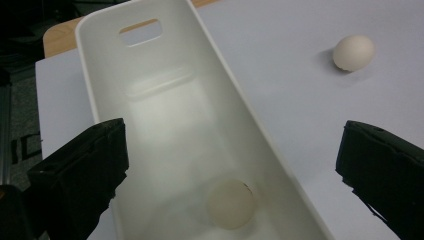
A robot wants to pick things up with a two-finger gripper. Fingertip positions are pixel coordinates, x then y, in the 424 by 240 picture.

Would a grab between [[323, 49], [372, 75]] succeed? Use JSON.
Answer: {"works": true}

